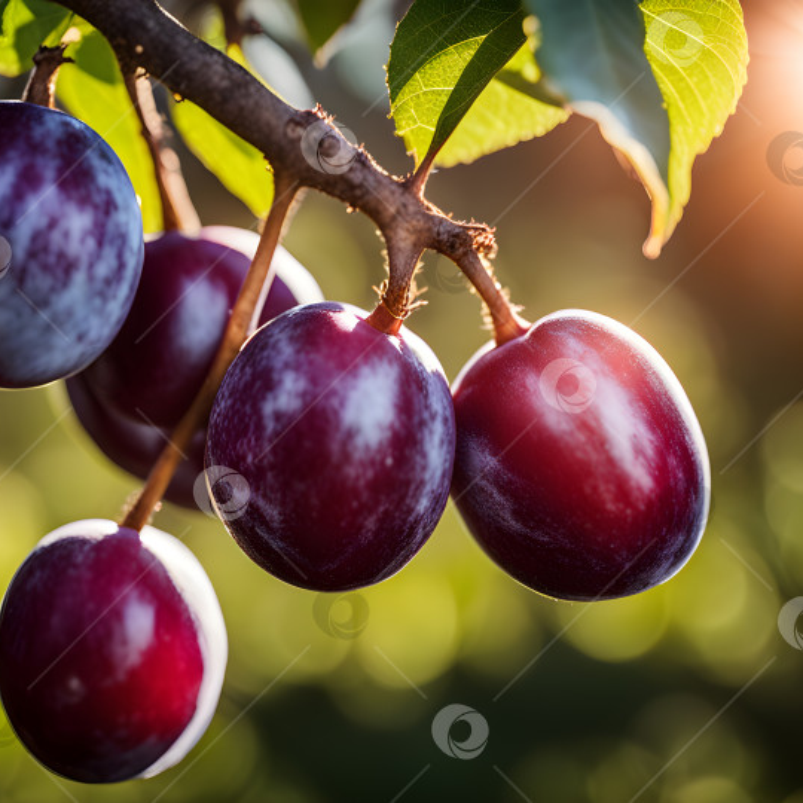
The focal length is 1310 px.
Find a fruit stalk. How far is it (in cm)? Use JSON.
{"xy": [220, 359], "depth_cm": 23.3}
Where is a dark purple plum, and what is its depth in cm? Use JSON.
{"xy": [12, 244], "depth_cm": 20.2}
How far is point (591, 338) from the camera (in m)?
0.230
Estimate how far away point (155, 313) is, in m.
0.246
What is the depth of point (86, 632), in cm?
22.3
